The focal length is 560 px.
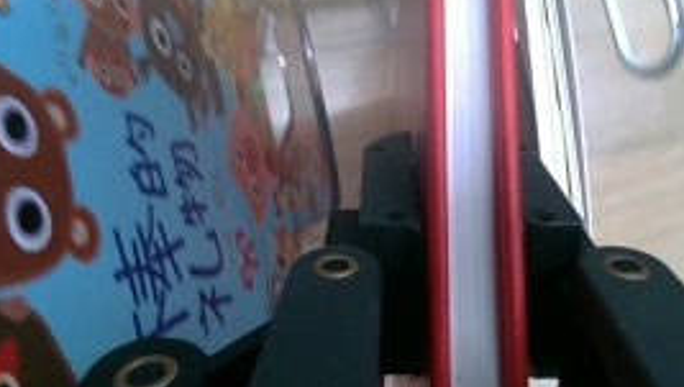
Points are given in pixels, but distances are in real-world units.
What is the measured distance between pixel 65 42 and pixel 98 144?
0.082 ft

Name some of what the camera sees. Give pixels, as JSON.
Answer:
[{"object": "clear plastic book stand", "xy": [649, 6]}, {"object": "red covers", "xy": [470, 121]}]

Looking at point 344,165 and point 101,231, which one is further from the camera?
point 344,165

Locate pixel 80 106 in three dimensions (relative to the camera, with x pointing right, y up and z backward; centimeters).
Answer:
(-6.1, 2.1, -13.6)

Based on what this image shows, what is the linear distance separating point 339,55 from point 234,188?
0.135 meters

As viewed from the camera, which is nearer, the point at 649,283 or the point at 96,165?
the point at 649,283

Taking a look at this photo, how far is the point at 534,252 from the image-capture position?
79 mm

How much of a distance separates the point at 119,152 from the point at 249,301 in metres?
0.088

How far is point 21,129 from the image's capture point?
0.115 metres

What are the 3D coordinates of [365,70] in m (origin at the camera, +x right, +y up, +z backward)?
(0.014, 0.073, -0.327)

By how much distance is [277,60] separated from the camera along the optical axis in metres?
0.322

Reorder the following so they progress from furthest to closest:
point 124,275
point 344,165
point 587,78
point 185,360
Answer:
1. point 587,78
2. point 344,165
3. point 124,275
4. point 185,360

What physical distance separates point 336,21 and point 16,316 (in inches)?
10.25

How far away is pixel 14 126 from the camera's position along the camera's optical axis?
11.3 cm

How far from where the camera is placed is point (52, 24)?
0.131 metres

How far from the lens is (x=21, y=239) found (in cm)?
10.9

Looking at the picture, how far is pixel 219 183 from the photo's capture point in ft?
0.688

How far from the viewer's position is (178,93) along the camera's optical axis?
191mm
